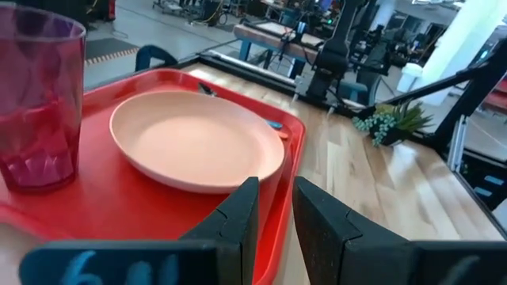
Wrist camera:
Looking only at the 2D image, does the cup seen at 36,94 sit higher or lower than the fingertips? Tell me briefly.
The cup seen at 36,94 is higher in the 2D image.

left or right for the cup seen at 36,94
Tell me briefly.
Left, that's it.

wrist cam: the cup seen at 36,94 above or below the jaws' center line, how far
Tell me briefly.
2.4 cm up in the tool frame.

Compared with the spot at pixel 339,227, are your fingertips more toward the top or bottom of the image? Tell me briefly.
The fingertips are closer to the top edge than the spot at pixel 339,227.

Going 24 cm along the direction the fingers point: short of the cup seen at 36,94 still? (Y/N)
N.

